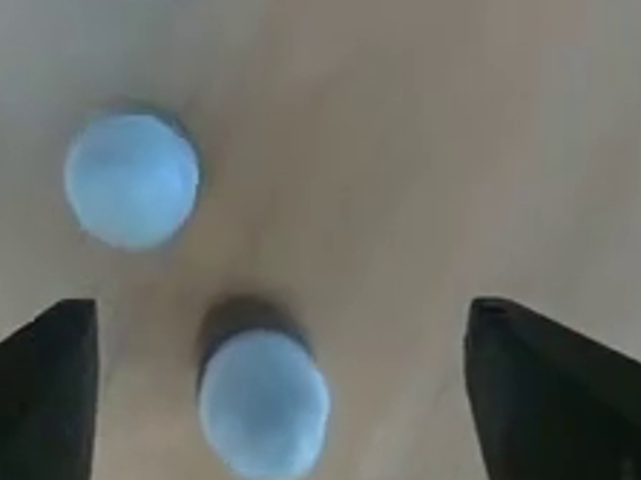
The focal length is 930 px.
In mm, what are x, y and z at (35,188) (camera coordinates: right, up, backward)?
(-47, 9, -150)

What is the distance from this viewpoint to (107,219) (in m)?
0.113

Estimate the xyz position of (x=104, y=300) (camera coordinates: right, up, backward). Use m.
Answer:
(-0.036, -0.010, -0.154)

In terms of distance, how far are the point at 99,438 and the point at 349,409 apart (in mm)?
43

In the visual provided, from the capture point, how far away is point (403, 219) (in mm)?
158

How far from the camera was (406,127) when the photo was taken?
0.156 meters

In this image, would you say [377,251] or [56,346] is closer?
[56,346]

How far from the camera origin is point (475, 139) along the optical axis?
158mm

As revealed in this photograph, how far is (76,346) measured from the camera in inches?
3.55

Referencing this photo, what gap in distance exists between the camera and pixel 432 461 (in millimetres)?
165

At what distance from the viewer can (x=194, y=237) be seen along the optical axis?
0.507 feet

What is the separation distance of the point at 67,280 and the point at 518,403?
82 millimetres

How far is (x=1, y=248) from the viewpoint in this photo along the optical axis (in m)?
0.151

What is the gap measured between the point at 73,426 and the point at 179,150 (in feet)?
0.146

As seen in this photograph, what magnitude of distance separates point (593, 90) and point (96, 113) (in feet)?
0.269

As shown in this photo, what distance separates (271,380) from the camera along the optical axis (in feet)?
0.405

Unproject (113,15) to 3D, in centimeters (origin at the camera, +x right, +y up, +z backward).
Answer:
(-3.4, 3.6, -14.8)

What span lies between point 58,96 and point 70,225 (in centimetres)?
2.1

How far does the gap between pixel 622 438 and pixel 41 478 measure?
49 millimetres
